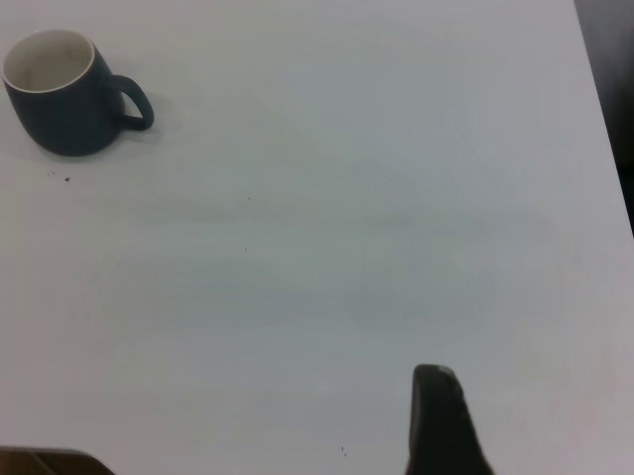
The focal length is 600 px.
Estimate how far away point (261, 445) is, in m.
0.449
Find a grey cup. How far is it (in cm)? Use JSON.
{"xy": [62, 104], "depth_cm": 52.9}
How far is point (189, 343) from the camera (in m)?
0.490
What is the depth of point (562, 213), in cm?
54.7
